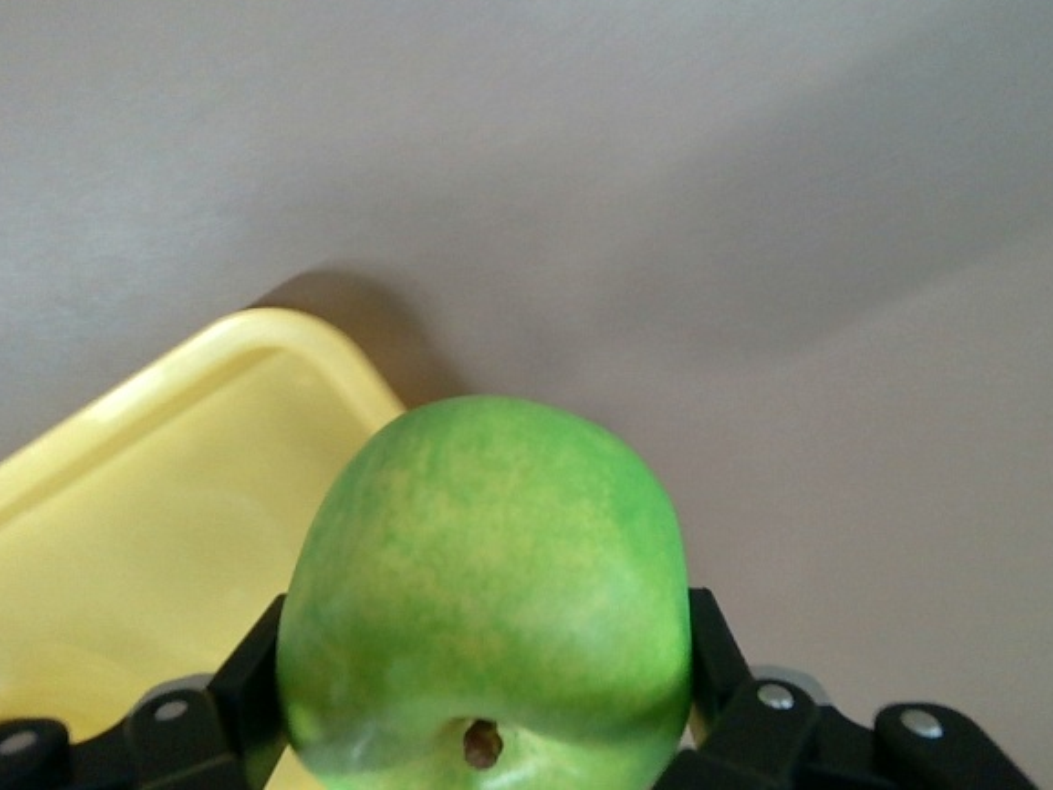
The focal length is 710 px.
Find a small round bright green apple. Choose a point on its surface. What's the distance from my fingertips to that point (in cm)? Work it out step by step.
Where the fingertips would meet: at (494, 612), depth ≈ 16.4 cm
Small round bright green apple: at (486, 621), depth ≈ 10.5 cm
Ahead = object depth − fingertip depth = 10.5 − 16.4 = -5.9 cm
Right of the fingertips ≈ 0.3 cm
Down from the fingertips ≈ -2.0 cm
Distance = √(ahead² + right² + down²) = √((-5.9)² + 0.3² + (-2.0)²) = 6.2 cm
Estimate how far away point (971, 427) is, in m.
0.30
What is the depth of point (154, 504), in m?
0.30
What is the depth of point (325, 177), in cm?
25.5
